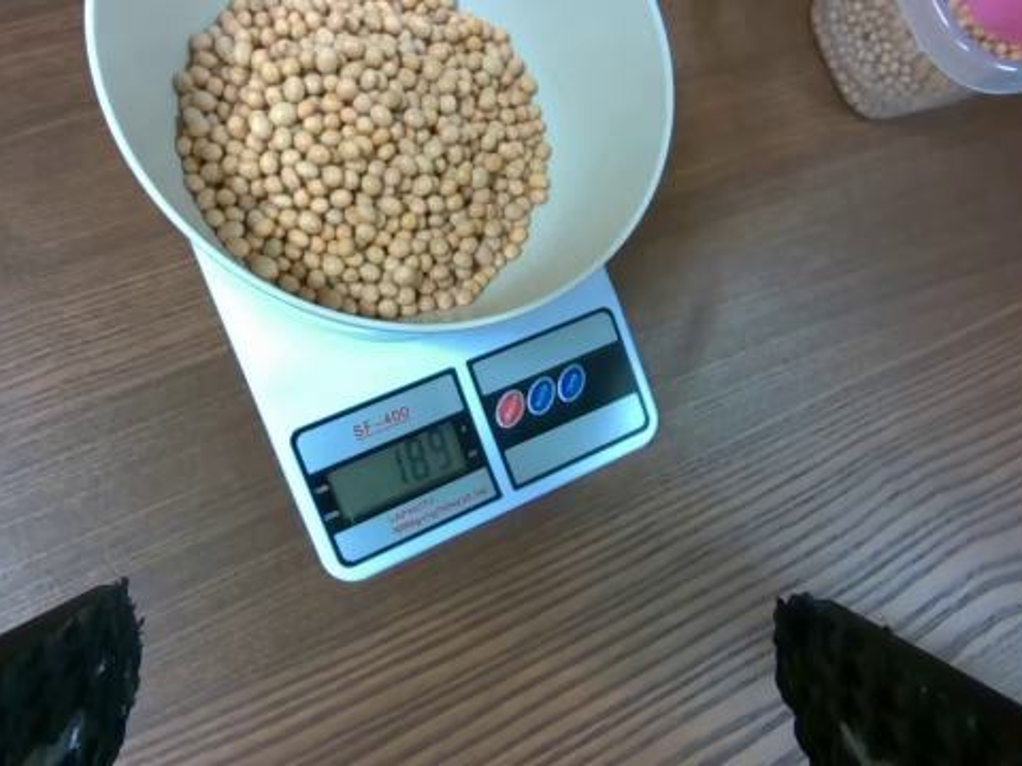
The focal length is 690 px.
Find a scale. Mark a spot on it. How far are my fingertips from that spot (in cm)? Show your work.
Where the fingertips would meet: at (468, 628), depth ≈ 9.5 cm
Scale: at (433, 426), depth ≈ 26.9 cm
Forward = object depth - fingertip depth = 26.9 - 9.5 = 17.4 cm
Right of the fingertips ≈ -1.5 cm
Down from the fingertips ≈ -1.7 cm
Straight-line distance = sqrt(forward^2 + right^2 + down^2) = sqrt(17.4^2 + (-1.5)^2 + (-1.7)^2) = 17.5 cm
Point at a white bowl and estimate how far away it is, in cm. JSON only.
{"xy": [588, 43], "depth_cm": 24.2}
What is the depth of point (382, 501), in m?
0.263
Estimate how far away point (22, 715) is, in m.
0.073
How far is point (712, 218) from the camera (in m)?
0.335
